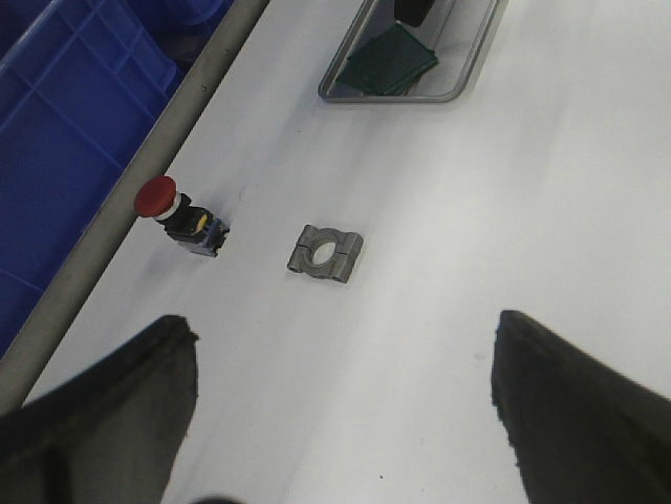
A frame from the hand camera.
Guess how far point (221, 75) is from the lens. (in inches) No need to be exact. 24
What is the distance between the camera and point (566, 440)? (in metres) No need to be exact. 0.08
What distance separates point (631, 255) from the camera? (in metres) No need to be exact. 0.30
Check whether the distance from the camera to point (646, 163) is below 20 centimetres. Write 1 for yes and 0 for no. 0
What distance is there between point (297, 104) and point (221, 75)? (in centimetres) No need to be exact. 15
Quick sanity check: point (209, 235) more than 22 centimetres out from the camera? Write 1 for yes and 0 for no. 1
